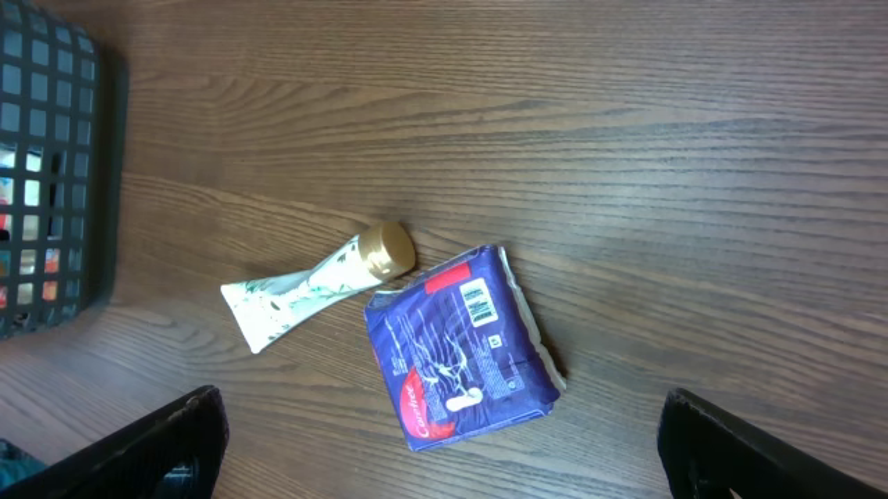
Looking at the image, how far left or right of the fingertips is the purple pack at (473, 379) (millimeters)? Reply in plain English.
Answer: Lining my fingers up with the purple pack at (473, 379) takes a sideways move of 24 mm to the right.
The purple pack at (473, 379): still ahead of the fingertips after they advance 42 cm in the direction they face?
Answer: nope
